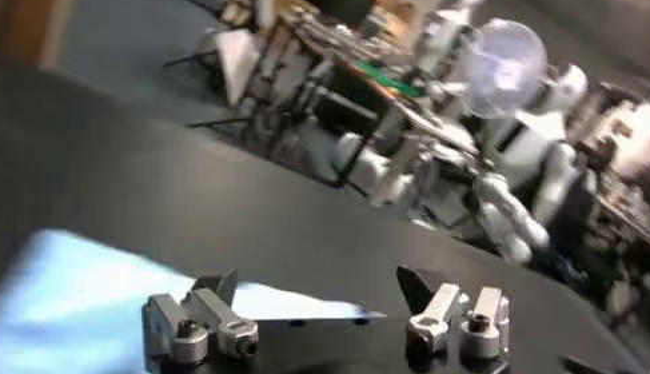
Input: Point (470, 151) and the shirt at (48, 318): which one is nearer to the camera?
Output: The nearer one is the shirt at (48, 318).
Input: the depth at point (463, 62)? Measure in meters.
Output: Close to 1.602 m.
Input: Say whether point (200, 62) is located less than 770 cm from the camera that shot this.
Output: yes
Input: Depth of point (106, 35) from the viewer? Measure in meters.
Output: Depth: 2.999 m.
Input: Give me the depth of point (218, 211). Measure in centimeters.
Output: Somewhere near 43.3 cm.
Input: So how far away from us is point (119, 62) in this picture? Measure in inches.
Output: About 107.2 in.
